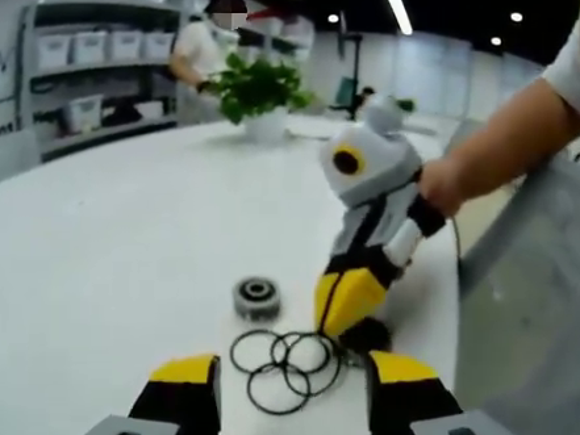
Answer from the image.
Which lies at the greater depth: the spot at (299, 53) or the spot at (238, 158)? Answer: spot at (299, 53)
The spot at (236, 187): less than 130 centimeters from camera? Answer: Yep.
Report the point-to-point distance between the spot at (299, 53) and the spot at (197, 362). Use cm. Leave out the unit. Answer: 484.6
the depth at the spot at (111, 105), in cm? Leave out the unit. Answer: 196.4
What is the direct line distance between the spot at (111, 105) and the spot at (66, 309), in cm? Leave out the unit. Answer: 248.0
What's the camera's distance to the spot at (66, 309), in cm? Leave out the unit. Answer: 19.6
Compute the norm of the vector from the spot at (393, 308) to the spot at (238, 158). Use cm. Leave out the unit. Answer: 58.1
